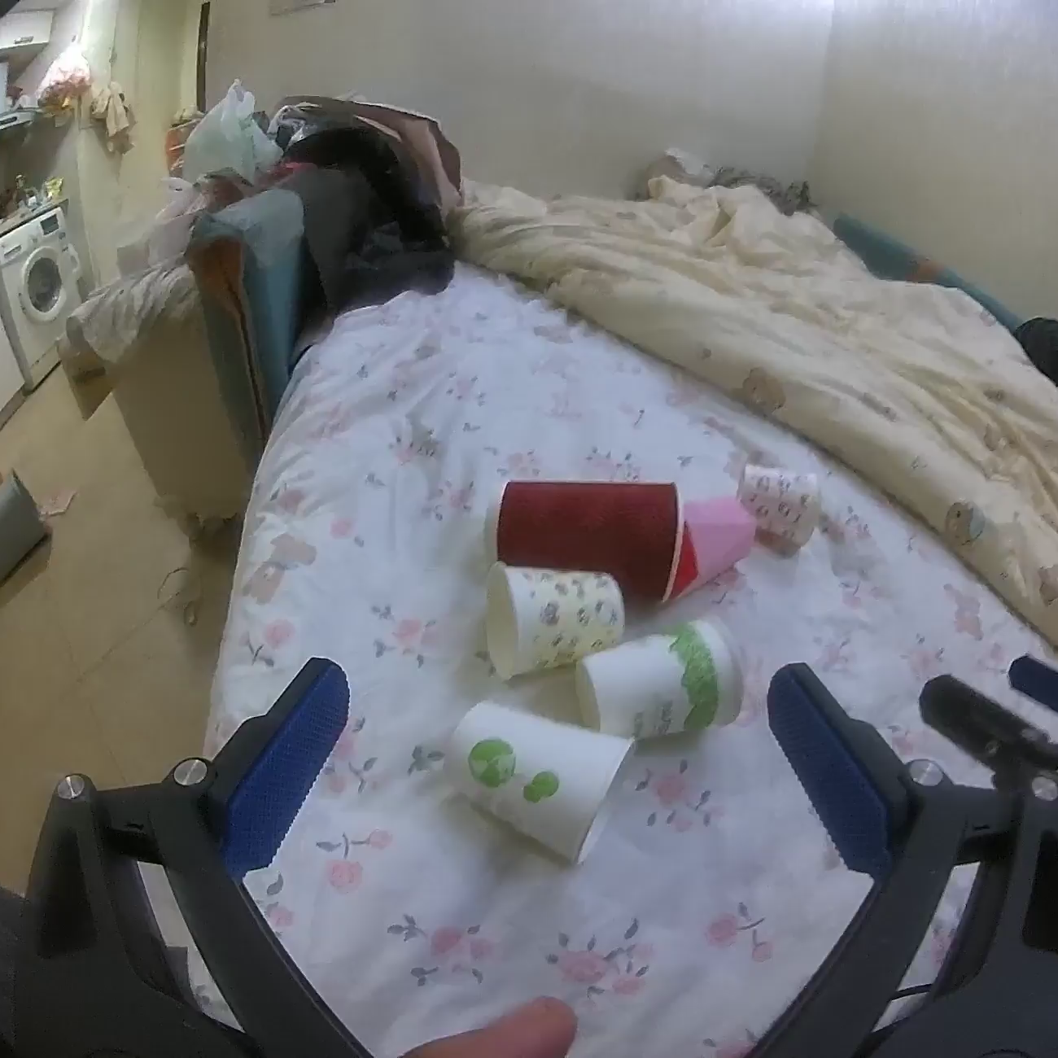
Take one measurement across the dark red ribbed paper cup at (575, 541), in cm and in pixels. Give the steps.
Actual span ≈ 12.5 cm
Endpoints: (489, 540), (678, 543)
Span in the image = √((678 - 489)² + (543 - 540)²) = 189 px
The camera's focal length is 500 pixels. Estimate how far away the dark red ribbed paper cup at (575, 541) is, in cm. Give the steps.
Depth = focal length · actual span / span in the image = 500 · 12.5 / 189 = 33.1 cm
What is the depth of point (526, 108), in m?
1.098
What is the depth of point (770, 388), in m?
0.544
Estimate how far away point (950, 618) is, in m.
0.364
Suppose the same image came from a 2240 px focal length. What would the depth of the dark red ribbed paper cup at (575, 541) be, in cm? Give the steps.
Depth = focal length · actual span / span in the image = 2240 · 12.5 / 189 = 148.1 cm
